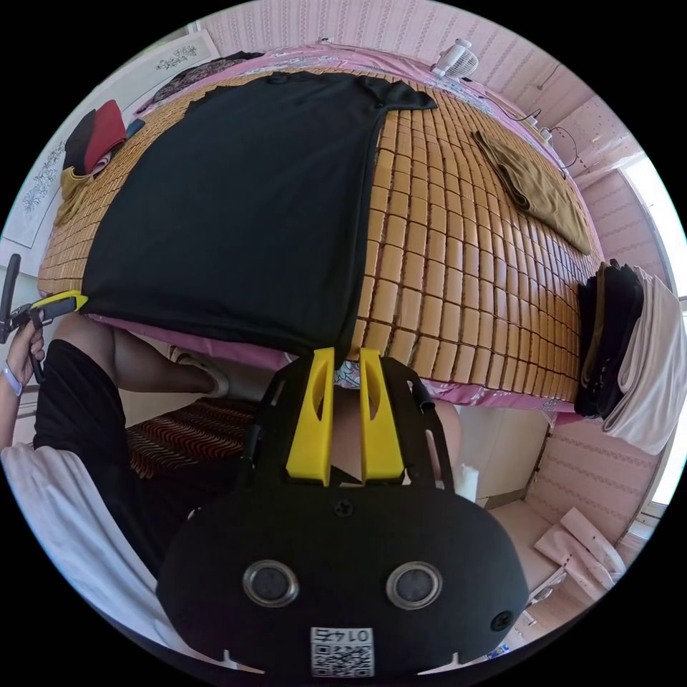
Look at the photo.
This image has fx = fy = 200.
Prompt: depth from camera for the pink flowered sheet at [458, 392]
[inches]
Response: That's 8.5in.

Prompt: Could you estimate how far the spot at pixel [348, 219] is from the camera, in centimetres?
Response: 17.1cm.

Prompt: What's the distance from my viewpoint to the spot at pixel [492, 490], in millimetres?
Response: Around 809mm.

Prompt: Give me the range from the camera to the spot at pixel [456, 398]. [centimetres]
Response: Roughly 22.2cm.

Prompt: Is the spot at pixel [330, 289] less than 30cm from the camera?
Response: yep

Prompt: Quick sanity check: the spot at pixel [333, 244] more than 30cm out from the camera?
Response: nope

